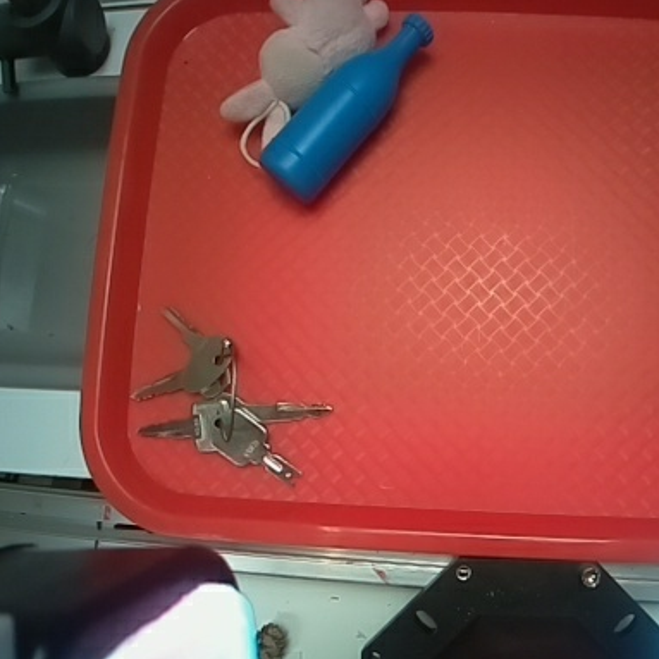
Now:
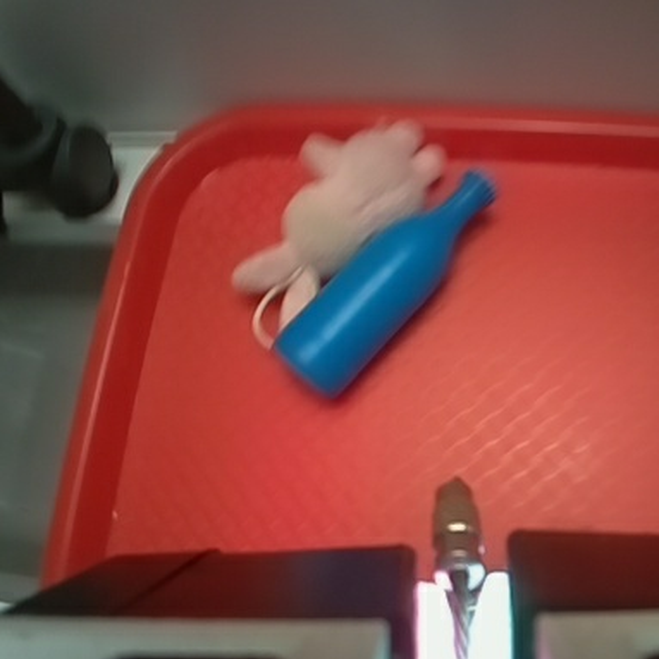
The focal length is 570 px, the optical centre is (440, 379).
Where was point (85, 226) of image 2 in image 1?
[85, 81]
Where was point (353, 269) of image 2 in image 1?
[319, 96]
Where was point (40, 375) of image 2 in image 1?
[61, 210]
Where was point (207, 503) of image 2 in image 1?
[213, 294]
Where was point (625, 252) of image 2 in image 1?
[541, 82]
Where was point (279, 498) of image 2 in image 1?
[270, 286]
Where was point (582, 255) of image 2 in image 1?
[506, 86]
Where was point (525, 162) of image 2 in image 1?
[459, 10]
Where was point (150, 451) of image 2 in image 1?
[163, 258]
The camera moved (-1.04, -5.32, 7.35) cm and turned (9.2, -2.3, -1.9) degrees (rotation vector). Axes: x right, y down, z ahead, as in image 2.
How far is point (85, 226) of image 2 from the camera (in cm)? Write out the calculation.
Same point in image 1: (85, 81)
Lens distortion: too large to triangulate
Depth ~ 29.7 cm
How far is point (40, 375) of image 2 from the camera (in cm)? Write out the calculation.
Same point in image 1: (61, 210)
Lens distortion: too large to triangulate
Depth ~ 27.8 cm
